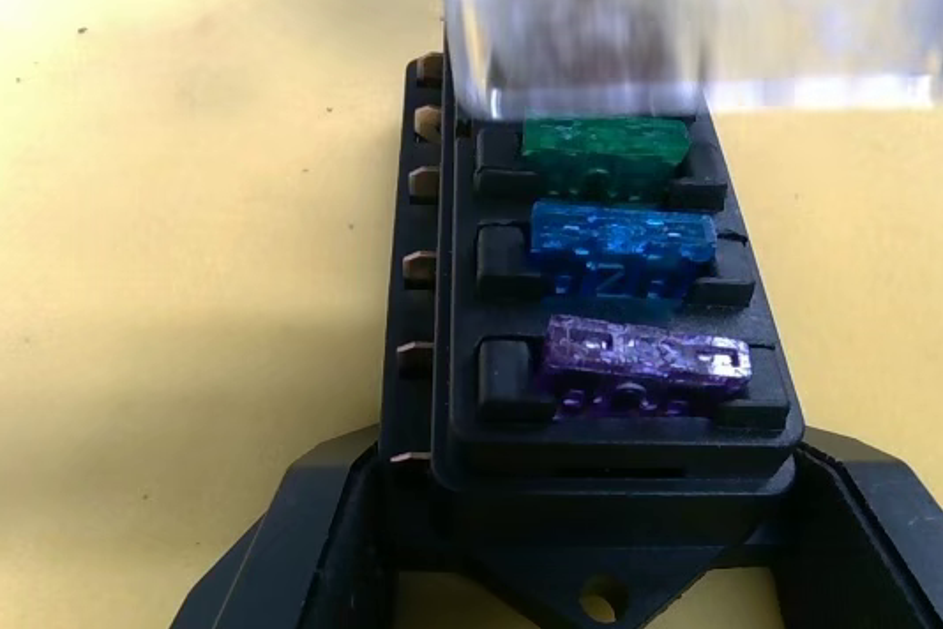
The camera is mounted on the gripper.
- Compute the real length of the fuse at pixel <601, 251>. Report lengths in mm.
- approximately 20 millimeters
